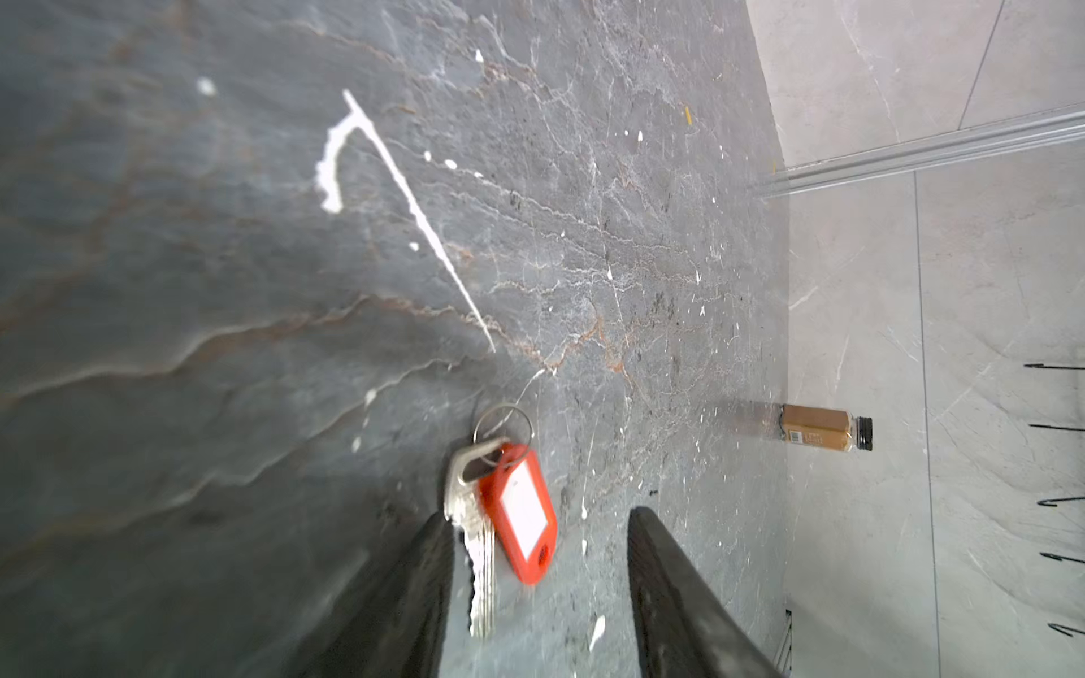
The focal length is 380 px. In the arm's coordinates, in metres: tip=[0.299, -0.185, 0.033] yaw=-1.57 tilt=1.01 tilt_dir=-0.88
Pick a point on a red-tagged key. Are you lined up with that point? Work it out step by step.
Red-tagged key: at (519, 510)
Spot straight below the gripper: (485, 521)
Gap right in the picture ≈ 0.011 m
Gap up in the picture ≈ 0.000 m
Picture right, in the arm's axes = (cos(yaw), sin(yaw)) = (cos(-1.57), sin(-1.57)) = (0.001, -1.000)
Picture up, in the arm's axes = (-sin(yaw), cos(yaw)) = (1.000, 0.001)
Move = gap right × picture right + gap up × picture up = 0.011 × (0.001, -1.000) + 0.000 × (1.000, 0.001) = (0.000, -0.011) m
Target = tip + move = (0.299, -0.185) + (0.000, -0.011) = (0.299, -0.196) m
Distance to move = √(0.000² + (-0.011)²) = 0.011 m
Lined up (within 0.02 m)? 0.011 < 0.02, so yes
